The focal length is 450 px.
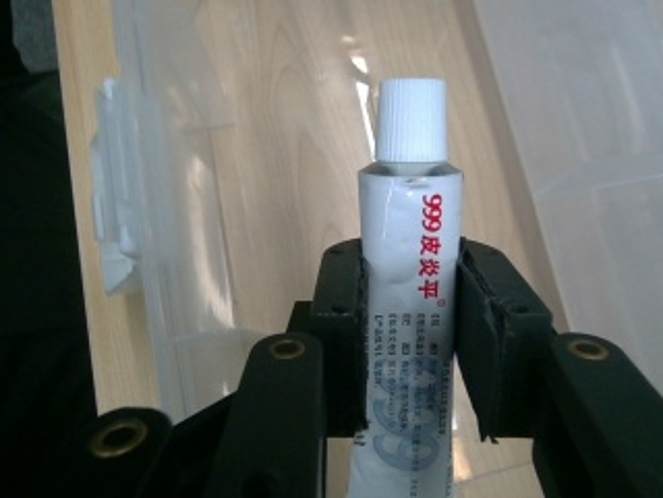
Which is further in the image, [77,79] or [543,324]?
[77,79]

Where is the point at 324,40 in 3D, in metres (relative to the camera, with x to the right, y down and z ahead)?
(-0.004, -0.126, 0.272)

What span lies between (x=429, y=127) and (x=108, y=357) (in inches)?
8.23

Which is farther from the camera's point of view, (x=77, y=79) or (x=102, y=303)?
(x=77, y=79)

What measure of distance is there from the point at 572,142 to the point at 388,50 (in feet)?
0.41

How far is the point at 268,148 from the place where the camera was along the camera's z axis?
257 mm

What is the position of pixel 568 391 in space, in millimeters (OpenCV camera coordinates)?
(33, 20, 60)

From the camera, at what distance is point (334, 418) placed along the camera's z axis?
0.08 meters

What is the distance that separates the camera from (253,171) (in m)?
0.25

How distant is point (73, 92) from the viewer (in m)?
0.26

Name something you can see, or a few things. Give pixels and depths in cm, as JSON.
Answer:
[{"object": "white ointment tube", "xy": [409, 250], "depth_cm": 8.7}]

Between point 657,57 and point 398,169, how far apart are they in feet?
0.94

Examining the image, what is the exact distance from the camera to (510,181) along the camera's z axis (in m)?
0.25

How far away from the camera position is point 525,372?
0.07 m

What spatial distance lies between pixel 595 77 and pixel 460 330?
0.26 metres

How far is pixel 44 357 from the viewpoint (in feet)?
0.85

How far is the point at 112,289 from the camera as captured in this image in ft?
0.61

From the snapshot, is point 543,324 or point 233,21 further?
point 233,21
